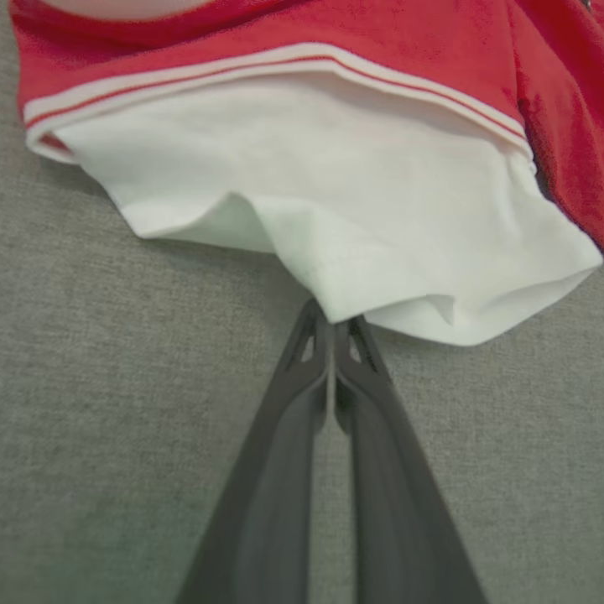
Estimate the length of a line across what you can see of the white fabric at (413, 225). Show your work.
Real span ≈ 14.2 cm
Endpoints: (136, 103), (565, 293)
Apparent span = √((565 − 136)² + (293 − 103)²) = 469 px
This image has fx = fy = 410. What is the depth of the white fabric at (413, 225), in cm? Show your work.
Depth = focal length × real span / apparent span = 410 × 14.2 / 469 = 12.4 cm
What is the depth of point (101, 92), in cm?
10.0
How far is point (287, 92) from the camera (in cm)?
11.6
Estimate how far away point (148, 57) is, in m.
0.108
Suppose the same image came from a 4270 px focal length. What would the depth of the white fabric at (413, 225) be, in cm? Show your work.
Depth = focal length × real span / apparent span = 4270 × 14.2 / 469 = 129.3 cm
